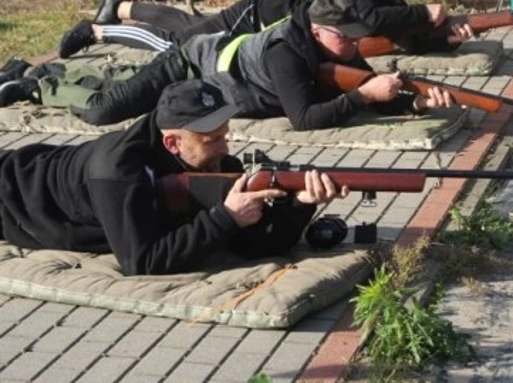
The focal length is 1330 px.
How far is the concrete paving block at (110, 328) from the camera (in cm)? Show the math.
Edge pixels: (86, 336), (140, 317)
Real size ≈ 23.2 cm
Apparent size = √((140 - 86)² + (336 - 317)²) = 57 px
Distance = focal length × real size / apparent size = 1330 × 23.2 / 57 = 541.3 cm
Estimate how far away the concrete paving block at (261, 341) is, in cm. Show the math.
Edge pixels: (239, 330), (283, 331)
Real size ≈ 17.2 cm
Apparent size = √((283 - 239)² + (331 - 330)²) = 44 px
Distance = focal length × real size / apparent size = 1330 × 17.2 / 44 = 519.9 cm
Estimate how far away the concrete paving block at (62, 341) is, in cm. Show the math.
Edge pixels: (32, 348), (84, 330)
Real size ≈ 21.7 cm
Apparent size = √((84 - 32)² + (348 - 330)²) = 55 px
Distance = focal length × real size / apparent size = 1330 × 21.7 / 55 = 524.7 cm
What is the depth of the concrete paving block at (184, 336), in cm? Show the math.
Edge pixels: (161, 342), (208, 324)
Real size ≈ 19.8 cm
Apparent size = √((208 - 161)² + (342 - 324)²) = 50 px
Distance = focal length × real size / apparent size = 1330 × 19.8 / 50 = 526.7 cm
